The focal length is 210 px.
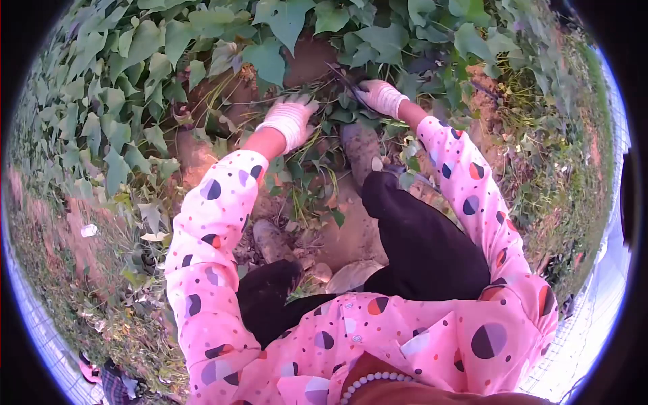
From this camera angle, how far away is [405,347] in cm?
13.0

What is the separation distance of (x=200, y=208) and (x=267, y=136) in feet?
0.51

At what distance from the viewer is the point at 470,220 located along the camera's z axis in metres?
0.24

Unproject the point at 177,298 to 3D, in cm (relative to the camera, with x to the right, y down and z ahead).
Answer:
(-16.5, 11.3, 17.9)

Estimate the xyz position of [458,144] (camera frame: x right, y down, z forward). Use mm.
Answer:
(235, -95, 288)

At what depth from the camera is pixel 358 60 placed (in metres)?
0.35

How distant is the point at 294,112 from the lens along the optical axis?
34.8cm

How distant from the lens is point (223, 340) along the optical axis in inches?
6.33

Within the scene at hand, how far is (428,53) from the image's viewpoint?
0.35 m

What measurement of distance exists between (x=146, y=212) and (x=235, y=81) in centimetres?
42.6

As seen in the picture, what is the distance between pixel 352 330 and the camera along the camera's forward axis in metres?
0.21

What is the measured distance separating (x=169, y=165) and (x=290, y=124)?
1.096 feet

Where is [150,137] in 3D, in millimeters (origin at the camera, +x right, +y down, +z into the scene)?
(-413, -153, 364)

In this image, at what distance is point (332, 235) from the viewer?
71.9 cm

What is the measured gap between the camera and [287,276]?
0.53m

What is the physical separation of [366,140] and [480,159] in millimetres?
289

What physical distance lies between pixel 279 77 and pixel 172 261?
1.093 ft

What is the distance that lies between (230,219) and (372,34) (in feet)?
1.45
